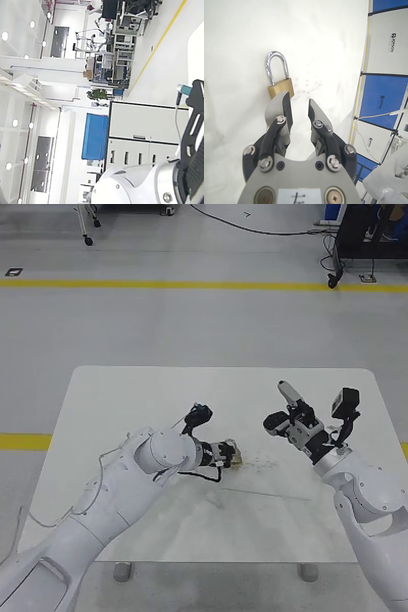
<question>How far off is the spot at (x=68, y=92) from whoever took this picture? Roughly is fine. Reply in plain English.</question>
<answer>Approximately 7.6 meters.</answer>
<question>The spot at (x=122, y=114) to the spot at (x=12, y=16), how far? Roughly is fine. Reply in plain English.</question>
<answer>~5.4 meters</answer>
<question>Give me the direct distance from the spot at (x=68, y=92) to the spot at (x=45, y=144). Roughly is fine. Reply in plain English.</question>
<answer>I get 2.0 meters.</answer>
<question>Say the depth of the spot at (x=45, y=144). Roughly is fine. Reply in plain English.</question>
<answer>Its depth is about 7.8 meters.</answer>
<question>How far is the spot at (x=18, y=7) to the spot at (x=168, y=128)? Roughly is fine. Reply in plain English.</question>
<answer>About 6.0 meters apart.</answer>
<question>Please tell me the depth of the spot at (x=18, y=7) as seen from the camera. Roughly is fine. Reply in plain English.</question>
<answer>6.6 meters.</answer>
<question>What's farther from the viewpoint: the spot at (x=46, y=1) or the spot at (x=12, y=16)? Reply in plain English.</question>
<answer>The spot at (x=46, y=1) lies farther out.</answer>
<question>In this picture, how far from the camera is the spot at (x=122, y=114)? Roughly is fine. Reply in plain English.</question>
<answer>About 2.5 meters from the camera.</answer>
